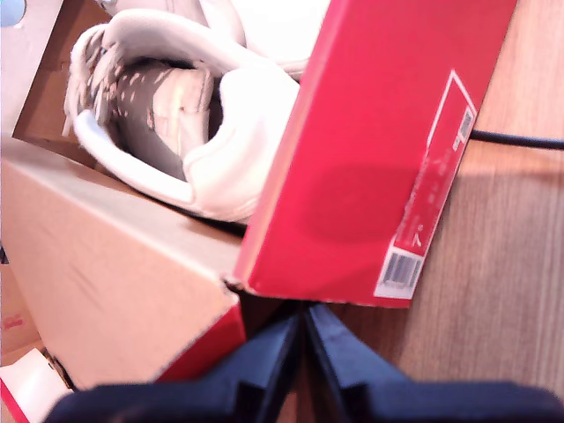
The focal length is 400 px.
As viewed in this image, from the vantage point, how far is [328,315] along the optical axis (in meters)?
0.111

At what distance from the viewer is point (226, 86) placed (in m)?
0.147

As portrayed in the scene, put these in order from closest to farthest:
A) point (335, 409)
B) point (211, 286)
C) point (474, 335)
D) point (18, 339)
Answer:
point (335, 409) → point (211, 286) → point (474, 335) → point (18, 339)

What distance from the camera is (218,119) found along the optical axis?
210 millimetres

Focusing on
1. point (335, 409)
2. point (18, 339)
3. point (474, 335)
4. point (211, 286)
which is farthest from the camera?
point (18, 339)

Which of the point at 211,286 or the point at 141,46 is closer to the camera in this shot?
the point at 211,286

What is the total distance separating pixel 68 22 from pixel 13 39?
0.046m

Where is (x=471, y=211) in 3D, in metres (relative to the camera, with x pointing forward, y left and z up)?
(0.180, -0.081, 0.004)

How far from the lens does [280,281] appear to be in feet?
0.349

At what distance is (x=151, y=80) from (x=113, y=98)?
0.025 metres

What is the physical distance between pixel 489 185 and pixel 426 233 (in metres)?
0.038

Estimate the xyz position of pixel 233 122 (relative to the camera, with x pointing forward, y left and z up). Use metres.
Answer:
(0.139, 0.020, 0.034)

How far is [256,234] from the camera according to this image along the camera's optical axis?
10.1 cm

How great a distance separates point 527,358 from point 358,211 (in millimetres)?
97

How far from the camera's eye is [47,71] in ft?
1.098

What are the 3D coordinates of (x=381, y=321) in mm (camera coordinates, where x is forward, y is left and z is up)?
(196, -44, -50)

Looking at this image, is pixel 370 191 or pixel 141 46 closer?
pixel 370 191

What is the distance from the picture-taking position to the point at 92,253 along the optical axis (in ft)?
0.532

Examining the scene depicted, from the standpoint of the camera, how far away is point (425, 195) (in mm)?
157

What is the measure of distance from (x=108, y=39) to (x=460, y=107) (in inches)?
6.70

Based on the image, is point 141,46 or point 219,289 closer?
point 219,289

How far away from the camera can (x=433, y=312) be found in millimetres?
182
